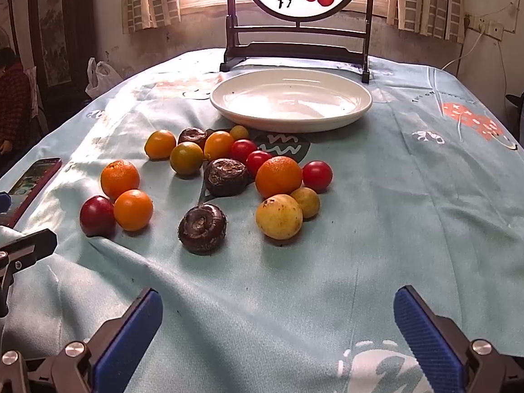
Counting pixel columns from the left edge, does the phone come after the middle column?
no
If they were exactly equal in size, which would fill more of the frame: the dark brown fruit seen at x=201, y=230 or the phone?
the dark brown fruit
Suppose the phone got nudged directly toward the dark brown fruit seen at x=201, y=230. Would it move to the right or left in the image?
right
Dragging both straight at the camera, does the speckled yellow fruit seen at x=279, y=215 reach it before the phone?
yes
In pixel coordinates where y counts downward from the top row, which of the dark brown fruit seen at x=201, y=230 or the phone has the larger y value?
the dark brown fruit
